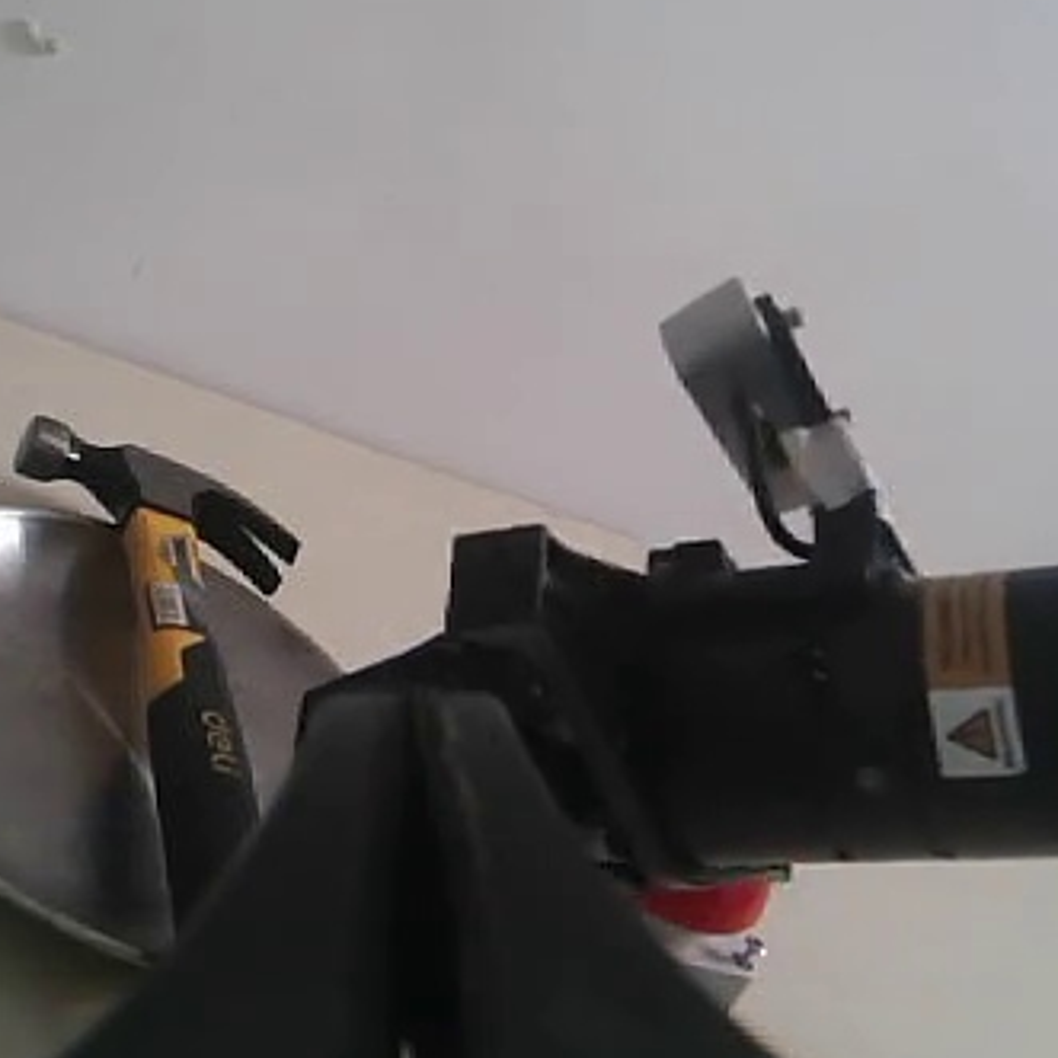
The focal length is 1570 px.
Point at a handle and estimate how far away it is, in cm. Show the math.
Pixel: (206, 803)
Endpoints: (145, 718), (231, 705)
Size in the image = sqrt((231 - 145)^2 + (718 - 705)^2) = 87 px
True size ≈ 2.6 cm
Distance = focal length * true size / size in the image = 1570 * 2.6 / 87 = 46.9 cm
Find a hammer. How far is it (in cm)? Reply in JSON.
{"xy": [164, 506], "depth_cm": 56.7}
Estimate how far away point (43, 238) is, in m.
0.692
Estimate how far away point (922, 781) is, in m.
0.306
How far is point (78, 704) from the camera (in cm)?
50.0
